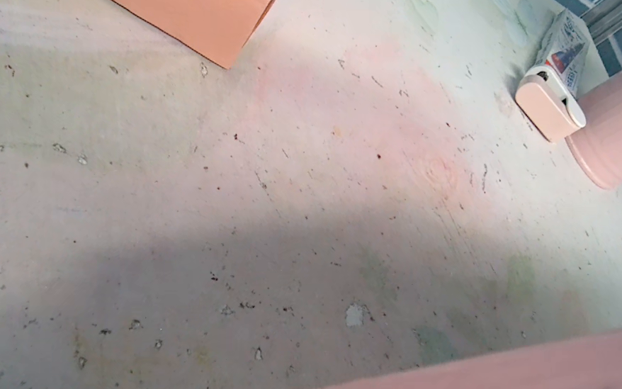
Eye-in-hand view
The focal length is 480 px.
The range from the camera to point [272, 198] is 23.6 cm.
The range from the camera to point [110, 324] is 16.1 cm.
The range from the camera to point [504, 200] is 38.5 cm.
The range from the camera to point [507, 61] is 51.0 cm.
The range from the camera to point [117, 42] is 22.1 cm.
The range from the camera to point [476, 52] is 47.1 cm.
